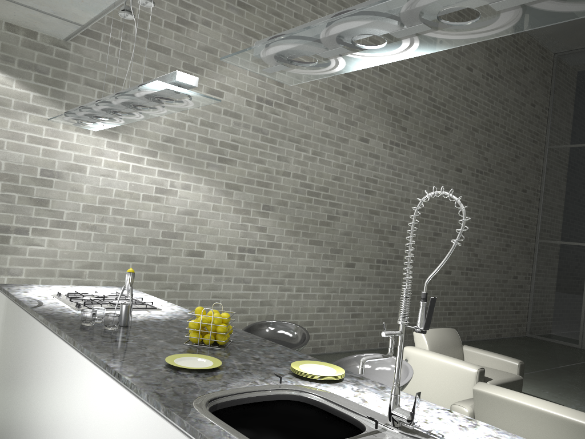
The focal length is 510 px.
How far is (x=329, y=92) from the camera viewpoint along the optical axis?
658 cm

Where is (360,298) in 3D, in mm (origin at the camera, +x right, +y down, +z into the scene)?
(967, 1121, 7177)

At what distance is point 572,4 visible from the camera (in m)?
1.00

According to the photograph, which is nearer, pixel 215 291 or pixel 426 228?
pixel 215 291

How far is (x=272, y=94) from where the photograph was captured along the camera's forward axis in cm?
598

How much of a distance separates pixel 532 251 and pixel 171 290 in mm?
8228

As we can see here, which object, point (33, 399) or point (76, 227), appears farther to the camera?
point (76, 227)

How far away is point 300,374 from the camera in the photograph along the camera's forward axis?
1.95 m

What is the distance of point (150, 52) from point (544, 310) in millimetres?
9151

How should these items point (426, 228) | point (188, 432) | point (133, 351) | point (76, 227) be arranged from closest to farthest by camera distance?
point (188, 432) → point (133, 351) → point (76, 227) → point (426, 228)

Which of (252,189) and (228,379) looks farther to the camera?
(252,189)

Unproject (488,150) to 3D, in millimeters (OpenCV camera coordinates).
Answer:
(3575, -1254, 9230)

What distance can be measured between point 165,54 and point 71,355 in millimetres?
3718

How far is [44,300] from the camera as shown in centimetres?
294

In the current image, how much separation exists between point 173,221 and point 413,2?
4.46 m

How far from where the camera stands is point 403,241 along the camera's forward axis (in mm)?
7733

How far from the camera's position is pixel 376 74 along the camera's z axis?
714 cm

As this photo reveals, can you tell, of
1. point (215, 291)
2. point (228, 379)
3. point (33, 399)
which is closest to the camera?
point (228, 379)

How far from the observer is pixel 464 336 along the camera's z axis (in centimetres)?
901

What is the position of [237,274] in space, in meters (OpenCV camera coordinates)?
(-0.62, 0.62, 5.79)

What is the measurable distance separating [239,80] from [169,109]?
3467 millimetres

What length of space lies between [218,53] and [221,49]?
2.4 inches

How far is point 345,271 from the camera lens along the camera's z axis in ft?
22.8
